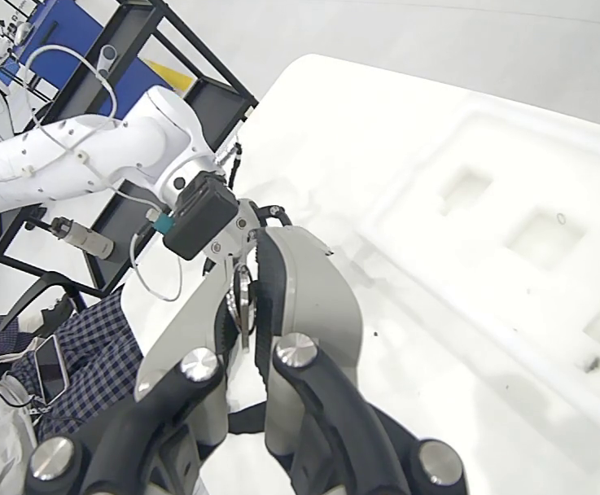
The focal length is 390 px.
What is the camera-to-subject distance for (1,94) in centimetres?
236.4

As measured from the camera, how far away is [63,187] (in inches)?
16.43

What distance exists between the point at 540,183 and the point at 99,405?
0.796m

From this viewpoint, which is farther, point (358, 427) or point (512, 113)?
point (512, 113)

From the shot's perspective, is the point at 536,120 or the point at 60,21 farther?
the point at 60,21

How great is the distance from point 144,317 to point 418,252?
49.8cm

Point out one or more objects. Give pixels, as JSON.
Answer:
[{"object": "key", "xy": [241, 304]}]

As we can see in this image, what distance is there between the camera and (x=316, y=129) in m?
0.624

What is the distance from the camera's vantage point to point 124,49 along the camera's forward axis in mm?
971

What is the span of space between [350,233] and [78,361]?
697 millimetres

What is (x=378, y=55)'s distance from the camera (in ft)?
4.824

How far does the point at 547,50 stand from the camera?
112.0 centimetres

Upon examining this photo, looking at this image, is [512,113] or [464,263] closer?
[464,263]

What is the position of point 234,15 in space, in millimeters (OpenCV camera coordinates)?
(-396, -1381, 2257)

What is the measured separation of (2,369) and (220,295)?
47.12 inches

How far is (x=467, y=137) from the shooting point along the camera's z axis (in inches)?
17.77

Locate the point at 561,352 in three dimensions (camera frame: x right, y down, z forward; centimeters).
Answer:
(21.2, 8.6, 32.4)

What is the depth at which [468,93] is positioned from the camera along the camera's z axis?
499 mm
